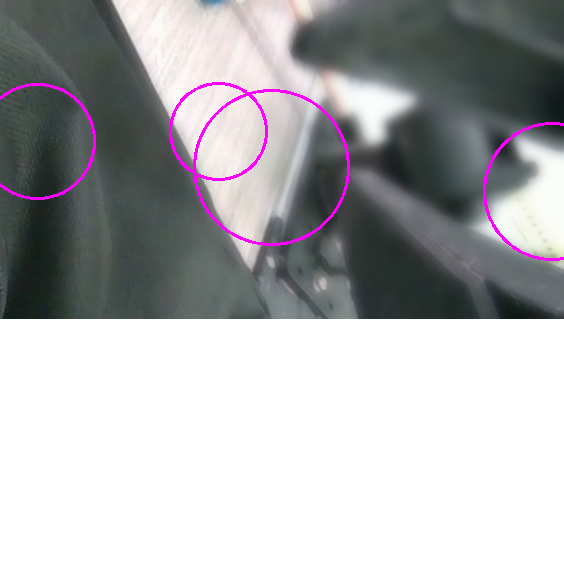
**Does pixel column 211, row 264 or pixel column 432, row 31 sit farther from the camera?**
pixel column 211, row 264

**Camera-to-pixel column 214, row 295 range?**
234 mm

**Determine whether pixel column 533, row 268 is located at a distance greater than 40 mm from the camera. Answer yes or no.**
yes

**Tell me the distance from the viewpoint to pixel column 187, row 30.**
469 mm

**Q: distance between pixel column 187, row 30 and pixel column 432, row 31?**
329 mm

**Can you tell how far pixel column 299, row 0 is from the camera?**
530 mm

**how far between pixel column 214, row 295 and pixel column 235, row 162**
239 mm

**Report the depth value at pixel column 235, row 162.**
469 mm

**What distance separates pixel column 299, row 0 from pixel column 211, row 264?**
339 mm

